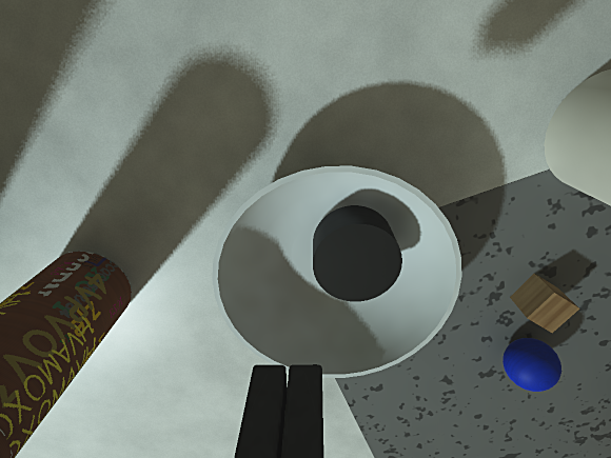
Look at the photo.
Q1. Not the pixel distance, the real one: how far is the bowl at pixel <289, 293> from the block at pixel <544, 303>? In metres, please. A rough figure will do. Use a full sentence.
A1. Taking depth into account, the bowl at pixel <289, 293> and the block at pixel <544, 303> are 0.16 m apart.

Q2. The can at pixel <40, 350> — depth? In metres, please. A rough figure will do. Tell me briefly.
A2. The depth of the can at pixel <40, 350> is 0.17 m.

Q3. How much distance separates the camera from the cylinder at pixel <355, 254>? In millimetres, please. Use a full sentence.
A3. From the viewpoint of this photo, the cylinder at pixel <355, 254> is 202 mm away.

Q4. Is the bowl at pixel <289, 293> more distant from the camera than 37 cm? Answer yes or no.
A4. no

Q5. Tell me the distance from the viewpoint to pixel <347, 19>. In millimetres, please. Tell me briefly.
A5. Pixel <347, 19> sits 186 mm from the camera.

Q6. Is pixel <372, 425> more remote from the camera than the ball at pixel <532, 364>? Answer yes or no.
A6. yes

